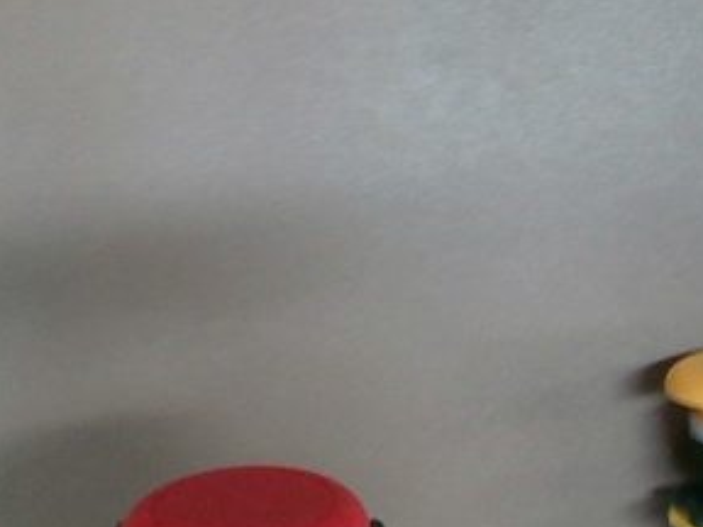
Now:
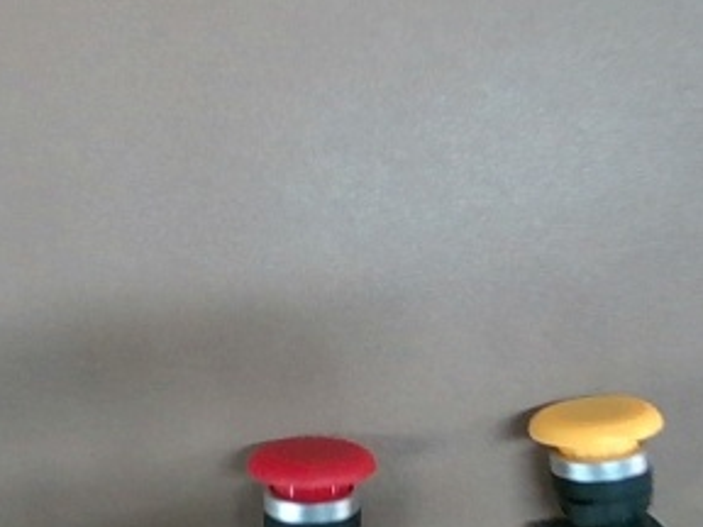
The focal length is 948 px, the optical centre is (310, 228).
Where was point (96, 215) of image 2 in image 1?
[154, 143]
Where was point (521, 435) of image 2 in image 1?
[650, 392]
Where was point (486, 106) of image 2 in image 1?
[614, 8]
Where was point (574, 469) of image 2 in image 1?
out of view
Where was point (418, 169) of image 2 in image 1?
[533, 84]
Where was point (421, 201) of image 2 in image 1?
[536, 122]
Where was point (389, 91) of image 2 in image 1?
out of view
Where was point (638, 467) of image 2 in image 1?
out of view
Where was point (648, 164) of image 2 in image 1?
out of view
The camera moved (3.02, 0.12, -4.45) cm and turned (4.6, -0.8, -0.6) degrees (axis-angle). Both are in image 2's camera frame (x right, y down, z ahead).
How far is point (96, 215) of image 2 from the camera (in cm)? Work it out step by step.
Match in image 1: (154, 143)
Lens distortion: small
With the camera's turn undone = (154, 143) rotated by (-4.6, 0.8, 0.6) degrees = (169, 218)
Shift in x = 169 - 96 = 73 px
Pixels from centre = 169 - 310 = -141 px
Depth = (focal length × move right - pixels from centre × move ahead) / shift = (948 × 3.02 - (-141) × (-4.45)) / 73 = (2862.96 - 627.45) / 73 = 2235.51 / 73 = 30.6 cm
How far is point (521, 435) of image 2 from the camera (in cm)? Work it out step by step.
Match in image 1: (650, 392)
Lens distortion: small
With the camera's turn undone = (650, 392) rotated by (-4.6, 0.8, 0.6) degrees = (669, 476)
Shift in x = 669 - 521 = 148 px
Pixels from centre = 669 - 310 = 359 px
Depth = (focal length × move right - pixels from centre × move ahead) / shift = (948 × 3.02 - 359 × (-4.45)) / 148 = (2862.96 - (-1597.55)) / 148 = 4460.51 / 148 = 30.1 cm
